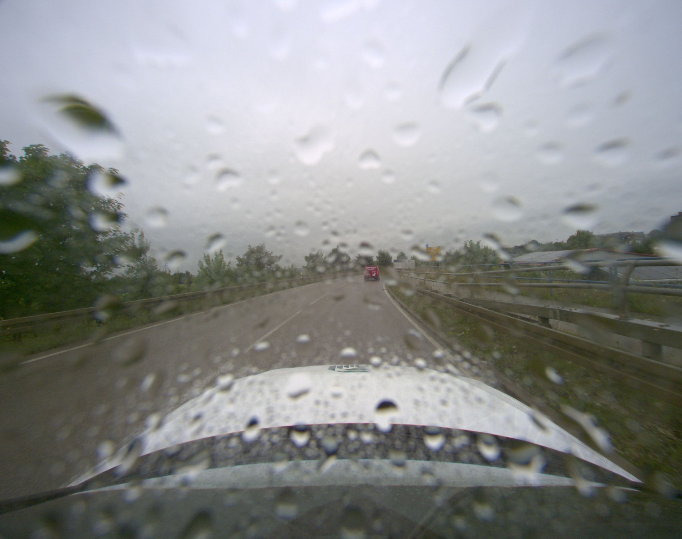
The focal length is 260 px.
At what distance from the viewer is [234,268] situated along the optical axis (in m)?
22.1

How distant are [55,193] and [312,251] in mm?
37594

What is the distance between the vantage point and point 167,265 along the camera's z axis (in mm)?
18419

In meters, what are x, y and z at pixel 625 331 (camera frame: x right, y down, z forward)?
(2.78, 0.62, 2.53)

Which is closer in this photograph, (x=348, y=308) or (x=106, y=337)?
(x=106, y=337)

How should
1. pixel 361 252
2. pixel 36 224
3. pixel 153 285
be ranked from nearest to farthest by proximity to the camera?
pixel 36 224 < pixel 153 285 < pixel 361 252

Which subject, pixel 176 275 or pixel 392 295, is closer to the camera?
pixel 392 295

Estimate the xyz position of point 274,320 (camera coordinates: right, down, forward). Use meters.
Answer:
(-2.12, 1.56, 7.63)

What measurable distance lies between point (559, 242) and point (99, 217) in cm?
8360

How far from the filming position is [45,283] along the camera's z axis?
7539 millimetres

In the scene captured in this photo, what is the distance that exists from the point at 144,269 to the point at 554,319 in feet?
59.5

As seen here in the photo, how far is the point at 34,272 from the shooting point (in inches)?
306

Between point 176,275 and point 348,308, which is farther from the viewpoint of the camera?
point 176,275

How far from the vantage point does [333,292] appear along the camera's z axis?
56.9 ft

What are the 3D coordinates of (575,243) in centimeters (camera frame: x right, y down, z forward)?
(6101, -635, 6768)

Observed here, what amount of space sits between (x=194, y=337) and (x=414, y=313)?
6100 mm

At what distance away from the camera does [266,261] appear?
84.2 ft

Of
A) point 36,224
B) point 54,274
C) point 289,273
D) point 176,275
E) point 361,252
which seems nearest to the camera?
point 36,224

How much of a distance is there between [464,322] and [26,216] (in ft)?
40.0

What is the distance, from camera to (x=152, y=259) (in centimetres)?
1459

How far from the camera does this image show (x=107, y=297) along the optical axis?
11.0 m

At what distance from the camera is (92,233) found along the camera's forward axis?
395 inches

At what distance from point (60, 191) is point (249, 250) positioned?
18.3m
